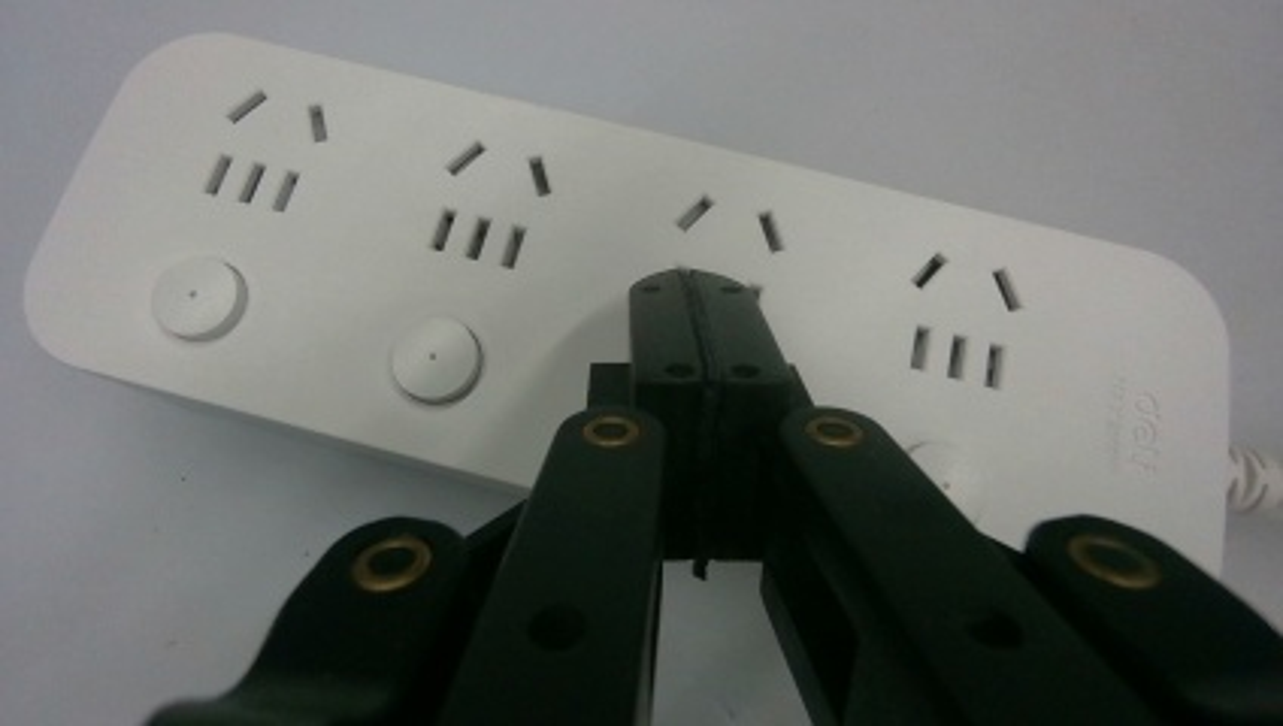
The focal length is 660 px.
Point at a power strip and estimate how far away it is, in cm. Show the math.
Pixel: (349, 246)
Edge pixels: (70, 189), (1225, 458)
Apparent size = √((1225 - 70)² + (458 - 189)²) = 1186 px
Real size ≈ 20.3 cm
Depth = focal length · real size / apparent size = 660 · 20.3 / 1186 = 11.3 cm
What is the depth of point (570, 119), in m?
0.121
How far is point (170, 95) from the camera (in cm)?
12.0
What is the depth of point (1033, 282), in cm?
11.5
